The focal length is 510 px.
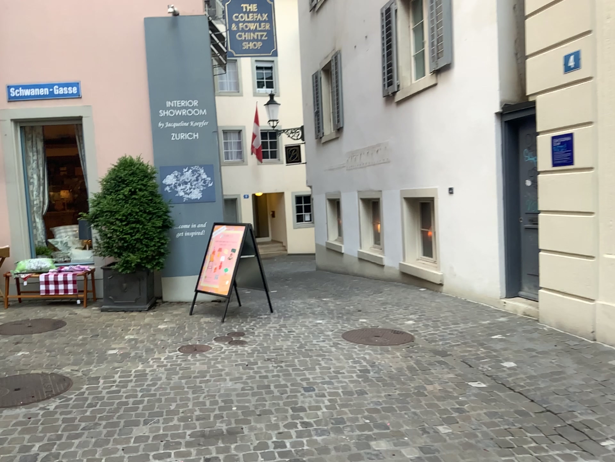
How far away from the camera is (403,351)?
4418mm

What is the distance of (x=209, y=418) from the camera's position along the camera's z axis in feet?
10.0

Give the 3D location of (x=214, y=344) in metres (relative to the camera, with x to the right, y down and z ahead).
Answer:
(-0.80, 1.02, 4.64)

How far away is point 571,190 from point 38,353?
16.4ft

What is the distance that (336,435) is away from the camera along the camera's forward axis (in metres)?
2.86

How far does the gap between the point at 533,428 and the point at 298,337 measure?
2.37 m

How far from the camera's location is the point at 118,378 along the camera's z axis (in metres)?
3.77

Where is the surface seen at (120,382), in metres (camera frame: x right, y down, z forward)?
(-1.30, 1.08, 3.67)

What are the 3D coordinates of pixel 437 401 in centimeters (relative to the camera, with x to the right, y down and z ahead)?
(87, 110, 332)

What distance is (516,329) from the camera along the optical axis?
4945 millimetres

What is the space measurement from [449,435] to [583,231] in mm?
2607

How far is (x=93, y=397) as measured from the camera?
11.1 ft

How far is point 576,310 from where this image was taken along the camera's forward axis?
4.61 metres

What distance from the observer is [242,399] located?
11.0 ft

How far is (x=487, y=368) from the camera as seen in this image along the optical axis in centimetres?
393
